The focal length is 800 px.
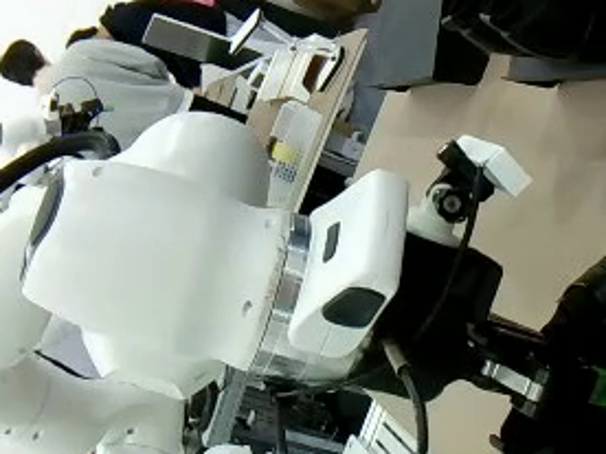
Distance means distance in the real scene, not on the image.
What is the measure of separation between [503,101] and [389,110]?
1.174ft

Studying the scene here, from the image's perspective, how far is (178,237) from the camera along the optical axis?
14.76 inches

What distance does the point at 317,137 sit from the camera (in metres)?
2.122

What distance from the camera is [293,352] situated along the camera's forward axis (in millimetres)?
379

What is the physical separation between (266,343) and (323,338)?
2.8 cm

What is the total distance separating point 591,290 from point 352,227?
0.189 meters

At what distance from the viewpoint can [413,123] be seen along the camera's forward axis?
108.1 cm

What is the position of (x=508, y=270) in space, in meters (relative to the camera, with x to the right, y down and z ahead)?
(0.192, 0.040, 0.727)

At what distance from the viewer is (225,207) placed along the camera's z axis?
0.386 metres

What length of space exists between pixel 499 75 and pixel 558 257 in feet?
1.003

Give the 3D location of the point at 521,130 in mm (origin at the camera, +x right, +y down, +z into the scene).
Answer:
(223, -102, 797)

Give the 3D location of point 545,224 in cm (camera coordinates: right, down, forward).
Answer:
(21.8, -0.4, 69.4)

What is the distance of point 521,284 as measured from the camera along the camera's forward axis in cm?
69.7

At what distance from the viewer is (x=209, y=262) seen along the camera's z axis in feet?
1.233

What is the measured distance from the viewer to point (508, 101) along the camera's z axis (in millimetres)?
849

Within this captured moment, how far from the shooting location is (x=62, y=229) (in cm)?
37.0
